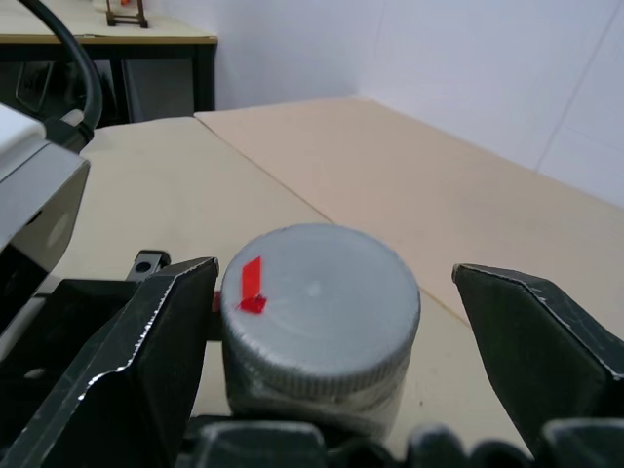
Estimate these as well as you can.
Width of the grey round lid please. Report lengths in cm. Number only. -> 4.6
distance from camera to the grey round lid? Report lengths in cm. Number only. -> 8.0
